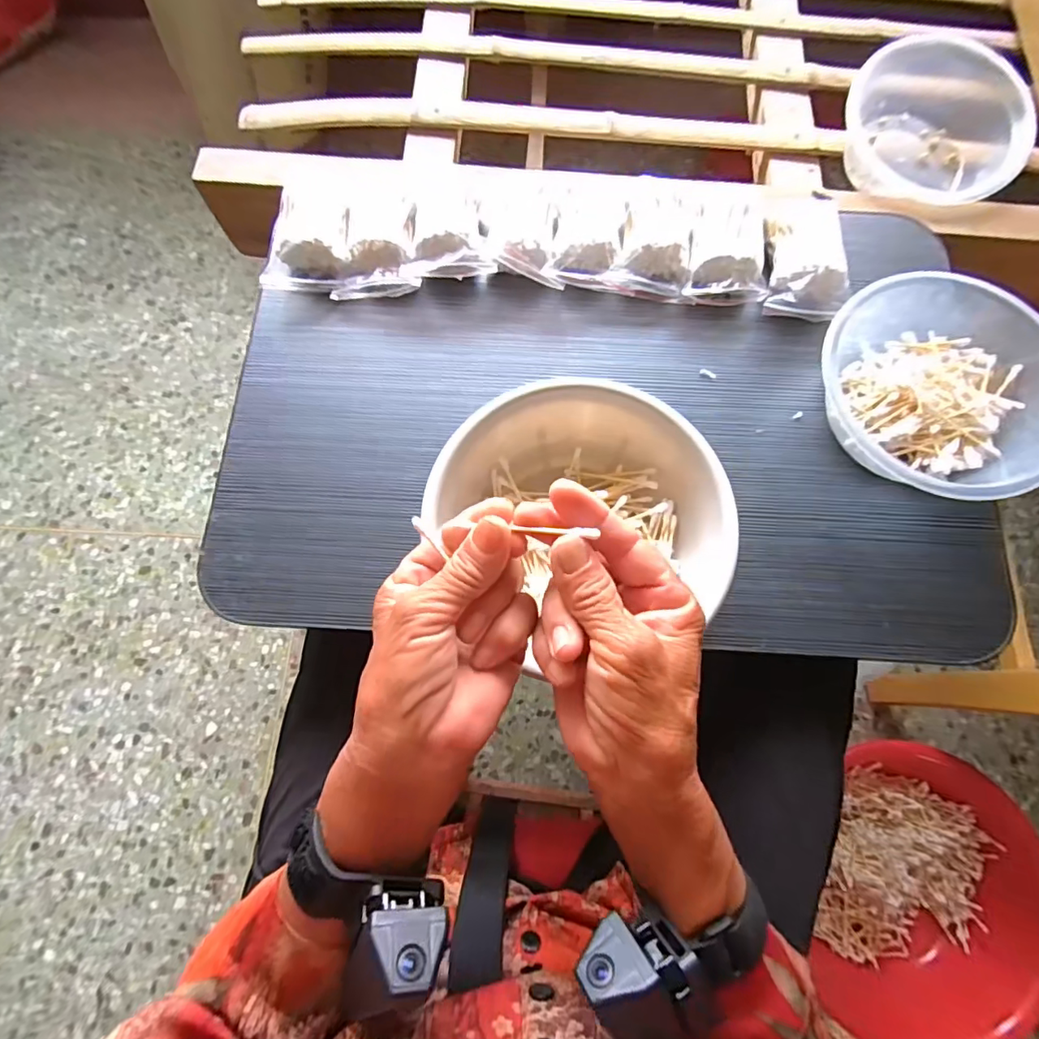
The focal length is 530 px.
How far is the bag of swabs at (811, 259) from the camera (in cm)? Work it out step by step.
Endpoints: (810, 197), (811, 321)
Real size ≈ 10.1 cm
Size in the image = √((811 − 810)² + (321 − 197)²) = 124 px
Distance from the camera = focal length × real size ÷ size in the image = 530 × 10.1 ÷ 124 = 43.2 cm
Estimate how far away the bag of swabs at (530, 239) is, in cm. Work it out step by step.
Endpoints: (521, 176), (535, 282)
Real size ≈ 8.8 cm
Size in the image = √((535 − 521)² + (282 − 176)²) = 107 px
Distance from the camera = focal length × real size ÷ size in the image = 530 × 8.8 ÷ 107 = 43.6 cm
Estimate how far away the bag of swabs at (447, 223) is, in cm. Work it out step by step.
Endpoints: (455, 179), (455, 279)
Real size ≈ 8.2 cm
Size in the image = 279 − 179 = 100 px
Distance from the camera = focal length × real size ÷ size in the image = 530 × 8.2 ÷ 100 = 43.5 cm
